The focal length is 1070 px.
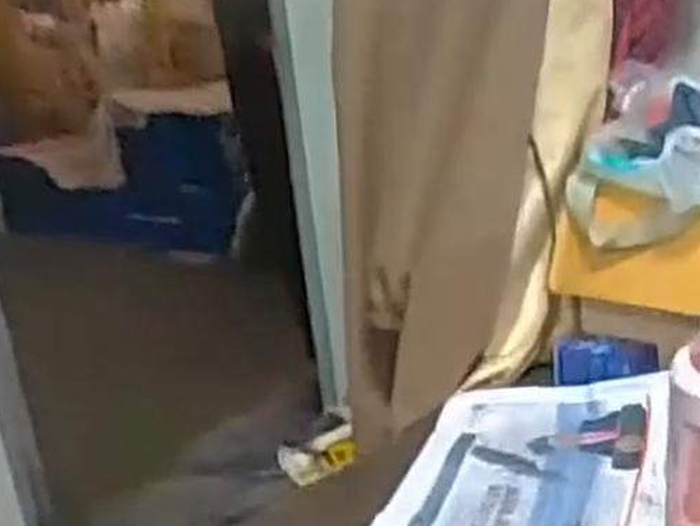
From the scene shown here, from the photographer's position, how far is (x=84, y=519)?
226.8cm

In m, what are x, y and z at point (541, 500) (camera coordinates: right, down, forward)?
(0.143, 0.178, 0.793)

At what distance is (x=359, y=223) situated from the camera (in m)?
1.157

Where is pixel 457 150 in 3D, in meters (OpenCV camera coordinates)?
(0.107, -0.107, 1.053)

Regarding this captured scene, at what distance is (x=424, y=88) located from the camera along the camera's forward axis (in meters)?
1.087

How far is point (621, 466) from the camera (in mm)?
837

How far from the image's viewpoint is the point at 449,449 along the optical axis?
90.0 centimetres

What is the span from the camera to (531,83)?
1.020 m

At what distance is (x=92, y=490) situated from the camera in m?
2.412

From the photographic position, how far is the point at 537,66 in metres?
1.017

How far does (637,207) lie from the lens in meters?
0.911
